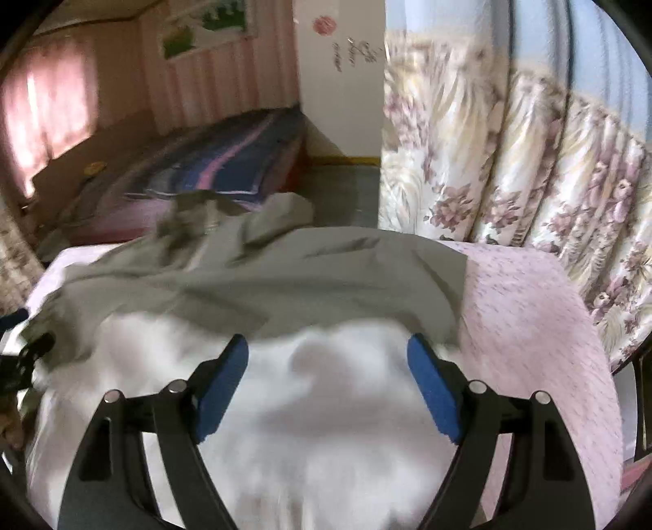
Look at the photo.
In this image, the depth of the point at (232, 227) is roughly 26.6 centimeters.
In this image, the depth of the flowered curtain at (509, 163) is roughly 21.2 centimeters.
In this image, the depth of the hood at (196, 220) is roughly 30.4 centimeters.
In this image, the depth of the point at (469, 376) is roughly 16.4 centimeters.
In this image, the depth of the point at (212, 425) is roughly 6.6 centimeters.
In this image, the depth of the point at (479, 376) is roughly 16.2 centimeters.
